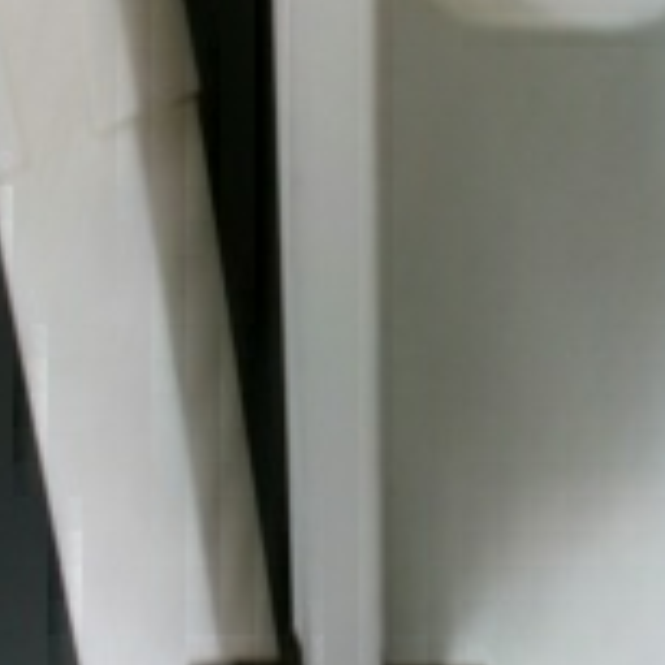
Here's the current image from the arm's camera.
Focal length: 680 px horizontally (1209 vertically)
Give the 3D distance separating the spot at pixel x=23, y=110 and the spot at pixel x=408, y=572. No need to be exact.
about 59mm
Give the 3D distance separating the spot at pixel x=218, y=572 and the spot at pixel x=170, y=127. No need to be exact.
about 36mm
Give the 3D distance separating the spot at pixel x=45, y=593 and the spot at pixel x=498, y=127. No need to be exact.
about 96mm
